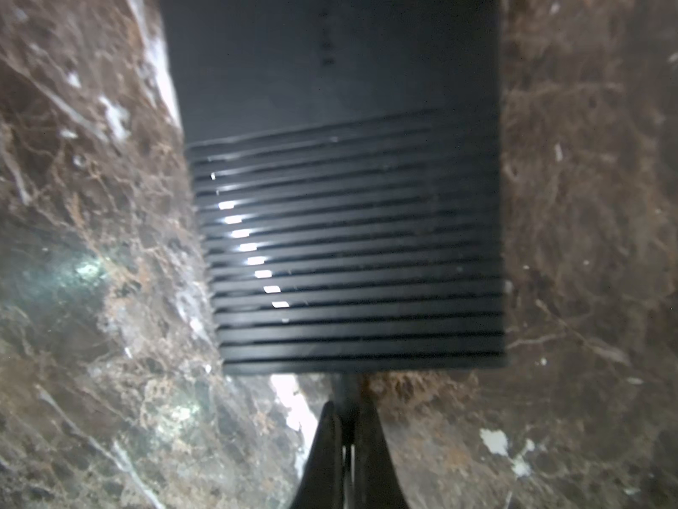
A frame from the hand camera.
point-to-point distance the surface at (640, 381)–the surface at (529, 234):
5.4cm
the surface at (250, 387) depth:
10.4cm
the surface at (640, 381) depth:
8.1cm
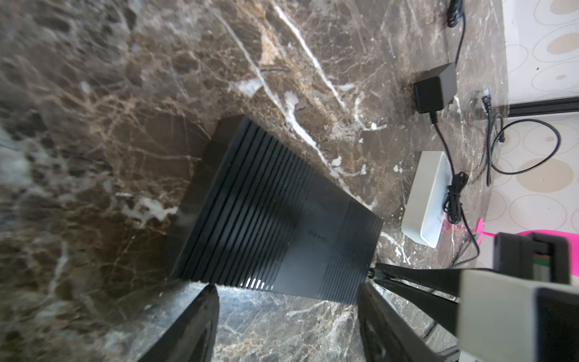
point-to-point distance the surface at (502, 42)–the white box @ (429, 194):
53.6cm
the surface at (409, 186) depth:
25.3cm
the surface at (412, 234) depth:
24.5cm
